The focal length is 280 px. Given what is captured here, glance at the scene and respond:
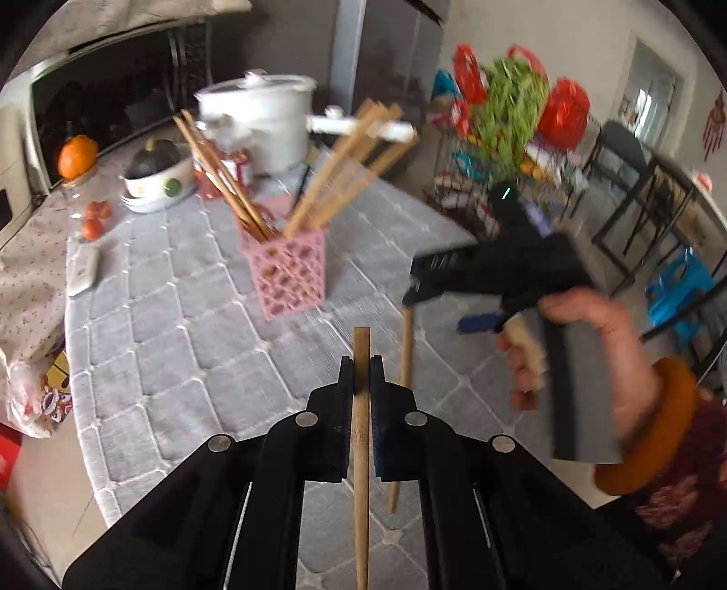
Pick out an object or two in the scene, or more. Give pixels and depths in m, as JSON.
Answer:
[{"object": "grey quilted tablecloth", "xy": [191, 318], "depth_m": 0.241}]

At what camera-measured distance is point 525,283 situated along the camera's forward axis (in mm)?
141

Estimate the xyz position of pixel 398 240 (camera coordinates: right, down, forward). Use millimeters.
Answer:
(45, -71, 360)

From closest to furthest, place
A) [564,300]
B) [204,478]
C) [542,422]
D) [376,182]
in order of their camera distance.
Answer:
[204,478], [564,300], [542,422], [376,182]

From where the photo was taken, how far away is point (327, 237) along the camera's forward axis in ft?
1.144

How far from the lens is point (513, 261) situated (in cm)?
13.8

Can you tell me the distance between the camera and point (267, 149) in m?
0.399

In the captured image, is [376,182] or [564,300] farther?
[376,182]

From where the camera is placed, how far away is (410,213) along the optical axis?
0.410m

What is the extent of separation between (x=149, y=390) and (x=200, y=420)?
0.201 ft

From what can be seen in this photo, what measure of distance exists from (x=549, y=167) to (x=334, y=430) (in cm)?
57.4

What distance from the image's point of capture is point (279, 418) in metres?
0.194

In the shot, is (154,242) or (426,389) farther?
(154,242)

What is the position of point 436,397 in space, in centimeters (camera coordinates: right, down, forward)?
(6.1, 8.7, 22.1)

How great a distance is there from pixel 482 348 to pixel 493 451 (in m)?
0.218

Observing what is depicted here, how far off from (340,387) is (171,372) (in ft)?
0.655

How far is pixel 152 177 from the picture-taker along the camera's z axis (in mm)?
302

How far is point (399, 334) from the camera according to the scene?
0.262 meters
